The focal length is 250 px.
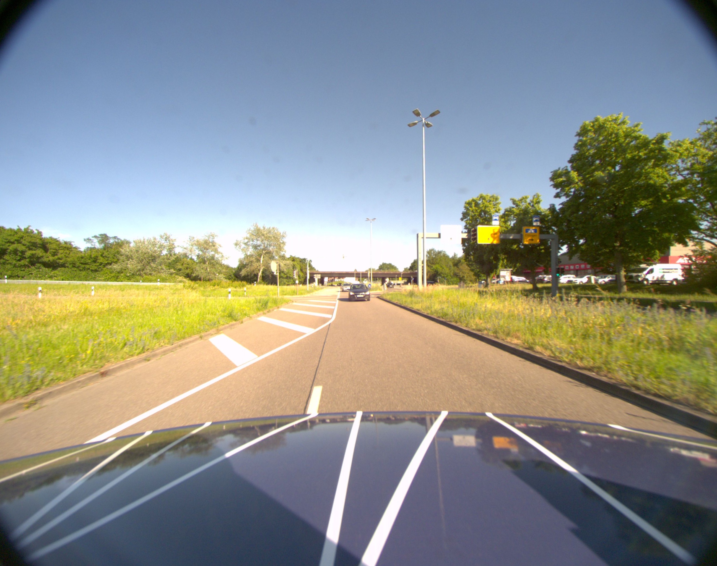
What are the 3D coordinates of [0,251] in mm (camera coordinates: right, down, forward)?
(-56566, -5320, 39653)

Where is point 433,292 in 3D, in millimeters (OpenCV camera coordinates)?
(4555, 406, 15524)

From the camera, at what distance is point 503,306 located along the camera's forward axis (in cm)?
1003

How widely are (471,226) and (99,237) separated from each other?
108 m

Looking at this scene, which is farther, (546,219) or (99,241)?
(99,241)

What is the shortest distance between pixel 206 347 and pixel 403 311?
9.23 m

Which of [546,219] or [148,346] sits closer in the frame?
[148,346]

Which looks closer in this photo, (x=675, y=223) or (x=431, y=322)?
(x=431, y=322)

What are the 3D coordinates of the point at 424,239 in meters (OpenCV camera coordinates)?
(4.99, -3.61, 19.46)

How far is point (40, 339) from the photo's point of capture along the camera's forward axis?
240 inches

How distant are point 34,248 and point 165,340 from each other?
58827mm

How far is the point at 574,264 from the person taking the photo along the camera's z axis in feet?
207

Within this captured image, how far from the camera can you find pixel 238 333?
8860 millimetres

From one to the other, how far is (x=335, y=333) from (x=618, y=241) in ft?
92.2

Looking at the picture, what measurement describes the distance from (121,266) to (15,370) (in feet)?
172

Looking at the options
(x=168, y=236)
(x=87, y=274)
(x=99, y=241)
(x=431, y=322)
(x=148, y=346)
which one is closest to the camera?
(x=148, y=346)

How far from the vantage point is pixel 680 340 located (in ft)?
13.4

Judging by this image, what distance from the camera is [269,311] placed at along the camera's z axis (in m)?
14.3

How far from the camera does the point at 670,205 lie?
1856 cm

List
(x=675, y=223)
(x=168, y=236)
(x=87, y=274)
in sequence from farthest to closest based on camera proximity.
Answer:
(x=168, y=236) > (x=87, y=274) > (x=675, y=223)

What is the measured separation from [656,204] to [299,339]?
89.2ft

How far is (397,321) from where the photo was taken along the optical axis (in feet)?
33.4

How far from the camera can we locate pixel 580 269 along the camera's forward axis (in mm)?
71499
